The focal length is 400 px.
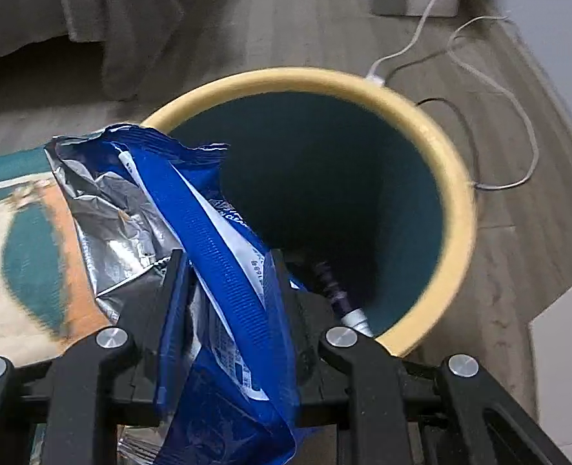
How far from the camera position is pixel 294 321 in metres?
0.091

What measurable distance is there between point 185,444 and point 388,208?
30.0 cm

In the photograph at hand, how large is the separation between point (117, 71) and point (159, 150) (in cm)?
67.9

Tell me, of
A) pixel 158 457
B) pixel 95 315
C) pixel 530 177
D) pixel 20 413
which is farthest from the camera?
pixel 530 177

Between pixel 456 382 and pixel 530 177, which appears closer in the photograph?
pixel 456 382

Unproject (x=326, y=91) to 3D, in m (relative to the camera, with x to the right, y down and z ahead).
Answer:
(0.036, -0.115, 0.313)

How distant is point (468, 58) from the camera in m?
0.729

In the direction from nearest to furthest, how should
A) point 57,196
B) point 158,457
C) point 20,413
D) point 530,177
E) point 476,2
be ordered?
point 20,413, point 158,457, point 57,196, point 530,177, point 476,2

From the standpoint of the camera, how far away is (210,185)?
157 mm

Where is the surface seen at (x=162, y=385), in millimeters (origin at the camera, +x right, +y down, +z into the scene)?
(-22, 30, 69)

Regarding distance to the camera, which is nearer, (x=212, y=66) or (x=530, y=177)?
(x=530, y=177)

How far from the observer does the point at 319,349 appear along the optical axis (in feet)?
0.270

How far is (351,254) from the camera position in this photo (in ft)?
1.479

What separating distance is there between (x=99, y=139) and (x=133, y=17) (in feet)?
2.204

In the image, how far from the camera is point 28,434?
6.2 cm

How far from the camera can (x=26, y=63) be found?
2.829 feet

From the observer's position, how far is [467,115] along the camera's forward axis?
64.3 centimetres

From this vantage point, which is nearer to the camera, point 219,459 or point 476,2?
point 219,459

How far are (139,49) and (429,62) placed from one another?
23.80 inches

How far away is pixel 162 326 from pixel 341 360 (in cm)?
3.9

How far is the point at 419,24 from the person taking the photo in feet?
2.638

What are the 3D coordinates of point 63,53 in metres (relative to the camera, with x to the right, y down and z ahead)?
(-0.596, -0.473, 0.867)
